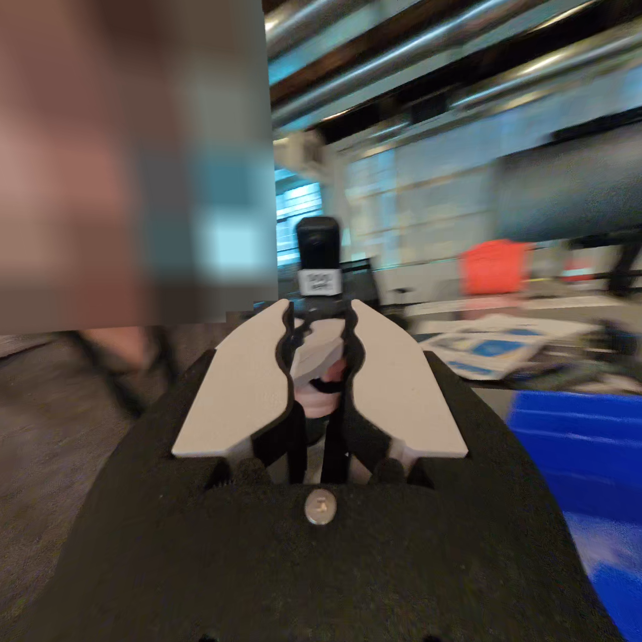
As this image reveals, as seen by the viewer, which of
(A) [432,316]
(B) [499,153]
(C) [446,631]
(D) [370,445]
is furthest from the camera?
(B) [499,153]

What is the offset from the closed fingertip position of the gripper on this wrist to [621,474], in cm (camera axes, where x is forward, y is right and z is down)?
(15.4, 33.4, 17.8)

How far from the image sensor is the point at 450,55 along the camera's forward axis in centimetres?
250.9

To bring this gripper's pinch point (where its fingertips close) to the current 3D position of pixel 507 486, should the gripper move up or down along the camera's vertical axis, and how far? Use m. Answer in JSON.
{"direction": "down", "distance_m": 0.043}

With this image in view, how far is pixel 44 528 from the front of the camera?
0.634ft

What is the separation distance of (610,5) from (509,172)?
186.1 centimetres

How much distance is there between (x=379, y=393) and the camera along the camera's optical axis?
78mm

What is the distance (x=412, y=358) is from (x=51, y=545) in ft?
0.950

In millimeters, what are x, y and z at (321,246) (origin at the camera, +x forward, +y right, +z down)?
(257, 1, -71)

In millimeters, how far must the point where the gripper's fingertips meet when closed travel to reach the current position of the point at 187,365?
256

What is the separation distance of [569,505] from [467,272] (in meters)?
1.602

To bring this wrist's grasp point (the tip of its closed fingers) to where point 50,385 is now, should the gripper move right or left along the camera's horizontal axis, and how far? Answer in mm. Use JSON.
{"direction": "left", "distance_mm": 222}

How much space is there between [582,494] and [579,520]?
0.123 ft

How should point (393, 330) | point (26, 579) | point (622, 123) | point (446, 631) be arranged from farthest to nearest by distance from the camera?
1. point (622, 123)
2. point (26, 579)
3. point (393, 330)
4. point (446, 631)

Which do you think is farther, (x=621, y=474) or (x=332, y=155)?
(x=332, y=155)

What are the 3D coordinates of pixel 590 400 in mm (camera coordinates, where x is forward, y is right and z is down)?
(300, 300, 88)

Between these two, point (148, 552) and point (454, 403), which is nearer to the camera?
point (148, 552)

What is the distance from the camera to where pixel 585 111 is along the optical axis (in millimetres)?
3518

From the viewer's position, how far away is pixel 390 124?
3816 millimetres

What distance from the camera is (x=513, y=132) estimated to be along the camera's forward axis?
3.938m

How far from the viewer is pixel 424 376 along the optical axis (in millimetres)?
84

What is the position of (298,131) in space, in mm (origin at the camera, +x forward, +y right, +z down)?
(4073, -346, -2859)

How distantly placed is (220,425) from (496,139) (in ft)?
18.090

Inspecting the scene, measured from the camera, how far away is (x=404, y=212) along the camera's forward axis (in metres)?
4.845

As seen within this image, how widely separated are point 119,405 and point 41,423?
54 millimetres

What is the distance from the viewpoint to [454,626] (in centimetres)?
3.8

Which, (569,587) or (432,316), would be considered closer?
(569,587)
